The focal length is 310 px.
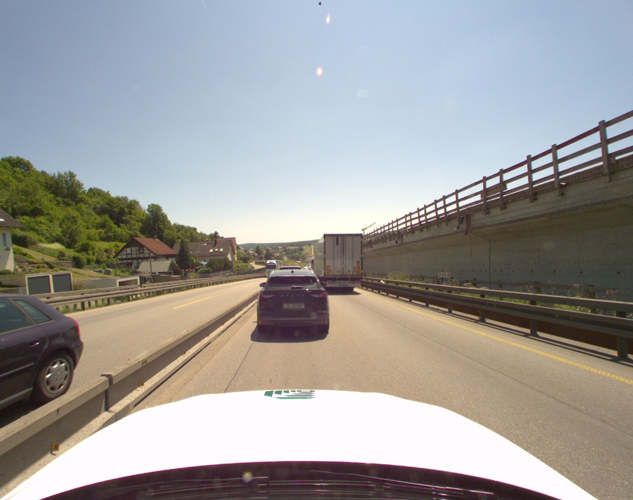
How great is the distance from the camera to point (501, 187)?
14120mm

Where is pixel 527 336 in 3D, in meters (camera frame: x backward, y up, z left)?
(-7.49, -1.97, -4.71)

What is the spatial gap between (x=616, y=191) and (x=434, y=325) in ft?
20.6

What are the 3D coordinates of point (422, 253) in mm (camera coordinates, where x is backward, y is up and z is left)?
(-25251, -364, -8056)

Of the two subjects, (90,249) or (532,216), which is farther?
(90,249)

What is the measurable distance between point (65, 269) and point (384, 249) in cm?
4210

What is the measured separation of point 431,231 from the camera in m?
21.2

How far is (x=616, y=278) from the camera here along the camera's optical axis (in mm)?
10756

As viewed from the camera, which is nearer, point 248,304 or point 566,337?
point 566,337

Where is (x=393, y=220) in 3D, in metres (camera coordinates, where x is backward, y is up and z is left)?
(-28.74, 2.51, -6.60)

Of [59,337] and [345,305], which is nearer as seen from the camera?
[59,337]

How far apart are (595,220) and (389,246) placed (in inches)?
765

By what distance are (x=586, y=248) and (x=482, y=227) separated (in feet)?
14.2

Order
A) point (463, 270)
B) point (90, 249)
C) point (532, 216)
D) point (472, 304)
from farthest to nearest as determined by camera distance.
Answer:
1. point (90, 249)
2. point (463, 270)
3. point (532, 216)
4. point (472, 304)

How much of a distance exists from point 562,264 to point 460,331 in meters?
7.35

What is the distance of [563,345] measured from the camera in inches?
262

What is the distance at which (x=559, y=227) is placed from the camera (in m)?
12.4

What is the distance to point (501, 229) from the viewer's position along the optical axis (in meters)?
14.9

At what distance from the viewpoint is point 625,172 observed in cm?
946

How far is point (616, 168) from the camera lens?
972 centimetres

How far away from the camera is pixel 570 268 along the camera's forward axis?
12376 mm

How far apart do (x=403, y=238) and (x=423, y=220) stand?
178 inches

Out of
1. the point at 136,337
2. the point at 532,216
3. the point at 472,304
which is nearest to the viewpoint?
the point at 136,337
